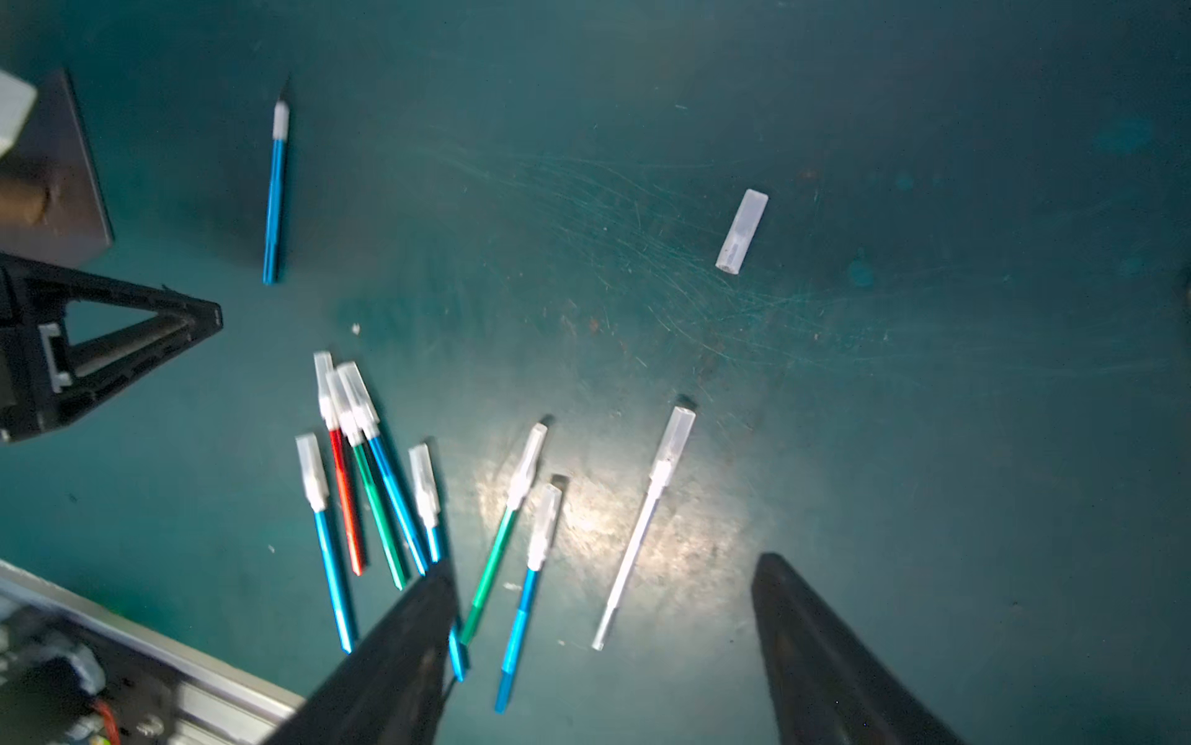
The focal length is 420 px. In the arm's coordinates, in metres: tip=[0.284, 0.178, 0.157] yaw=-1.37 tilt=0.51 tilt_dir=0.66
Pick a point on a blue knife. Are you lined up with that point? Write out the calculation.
Blue knife: pixel (426, 490)
Spot straight below the gripper: (659, 445)
Error right in the picture ≈ -0.147 m
Error up in the picture ≈ -0.035 m
Picture right, in the arm's axes = (cos(yaw), sin(yaw)) = (cos(-1.37), sin(-1.37)) = (0.199, -0.980)
Picture up, in the arm's axes = (-sin(yaw), cos(yaw)) = (0.980, 0.199)
Move = error right × picture right + error up × picture up = -0.147 × (0.199, -0.980) + (-0.035) × (0.980, 0.199) = (-0.064, 0.137) m
New position = tip + move = (0.284, 0.178) + (-0.064, 0.137) = (0.220, 0.315) m
Distance to move = √((-0.064)² + 0.137²) = 0.151 m
Lined up (within 0.02 m)? 0.151 ≥ 0.02, so no
